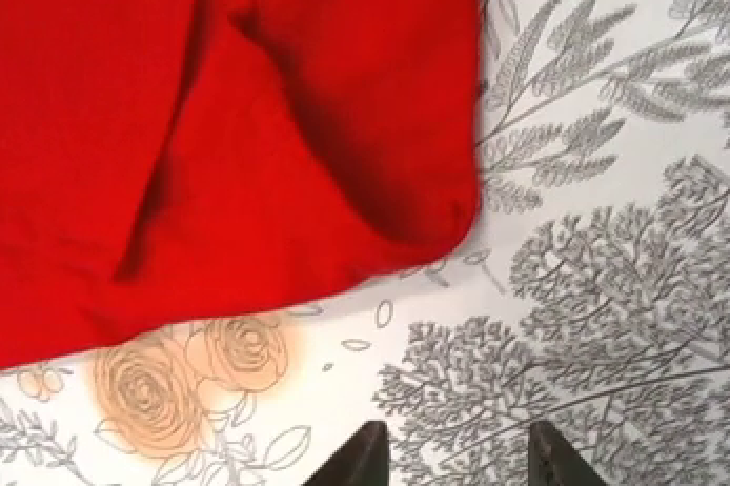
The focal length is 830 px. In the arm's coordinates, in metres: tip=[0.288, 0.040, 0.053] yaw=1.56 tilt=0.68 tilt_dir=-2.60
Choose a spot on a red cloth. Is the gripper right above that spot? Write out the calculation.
Red cloth: pixel (137, 76)
Spot straight below the gripper: (539, 359)
Gap right in the picture ≈ -0.103 m
Gap up in the picture ≈ 0.063 m
Picture right, in the arm's axes = (cos(yaw), sin(yaw)) = (cos(1.56), sin(1.56)) = (0.011, 1.000)
Picture up, in the arm's axes = (-sin(yaw), cos(yaw)) = (-1.000, 0.011)
Move = gap right × picture right + gap up × picture up = -0.103 × (0.011, 1.000) + 0.063 × (-1.000, 0.011) = (-0.064, -0.102) m
New position = tip + move = (0.288, 0.040) + (-0.064, -0.102) = (0.224, -0.062) m
Length of the move = √((-0.064)² + (-0.102)²) = 0.120 m
Lined up (within 0.02 m)? 0.120 ≥ 0.02, so no
